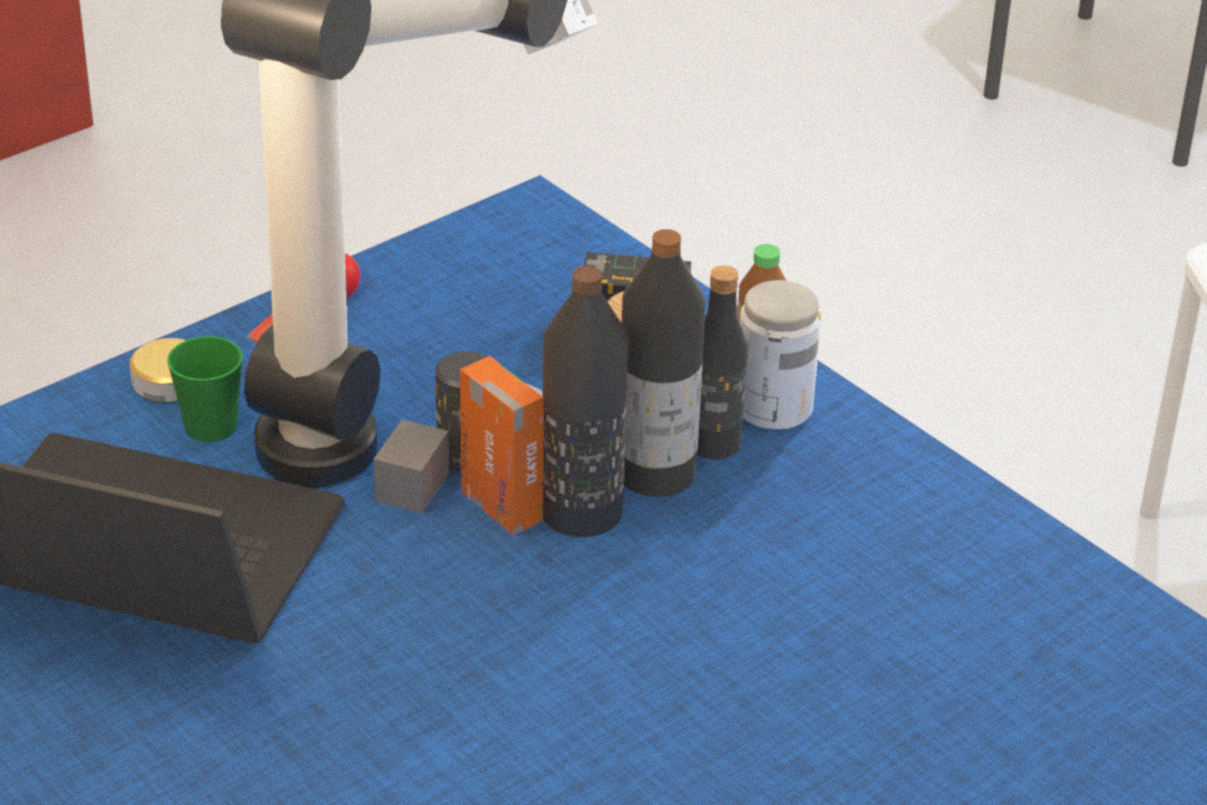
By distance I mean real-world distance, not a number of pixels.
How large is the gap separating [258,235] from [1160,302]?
149.8 cm

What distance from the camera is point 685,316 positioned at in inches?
105.60

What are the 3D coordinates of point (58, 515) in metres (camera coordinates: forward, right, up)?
(2.525, -0.532, -0.110)

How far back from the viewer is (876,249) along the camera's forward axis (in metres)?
4.34

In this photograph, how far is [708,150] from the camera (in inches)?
180.30

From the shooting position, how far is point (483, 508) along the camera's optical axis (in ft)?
9.16

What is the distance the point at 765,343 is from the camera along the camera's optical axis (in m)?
2.84

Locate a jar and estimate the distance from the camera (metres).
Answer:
(780, 353), 2.847 metres

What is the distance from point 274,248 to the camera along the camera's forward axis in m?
2.68

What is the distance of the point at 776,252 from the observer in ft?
9.54

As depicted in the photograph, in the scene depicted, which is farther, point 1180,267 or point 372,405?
point 1180,267

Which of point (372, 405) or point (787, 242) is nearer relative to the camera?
point (372, 405)

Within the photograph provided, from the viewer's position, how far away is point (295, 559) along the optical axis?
8.873 ft

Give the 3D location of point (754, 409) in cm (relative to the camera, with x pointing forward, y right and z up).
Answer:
(290.3, 17.0, -0.8)

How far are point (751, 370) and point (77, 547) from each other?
2.543 feet

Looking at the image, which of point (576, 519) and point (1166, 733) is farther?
point (576, 519)

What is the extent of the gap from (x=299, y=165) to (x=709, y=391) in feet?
1.72

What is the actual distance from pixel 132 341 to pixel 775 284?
1523 mm
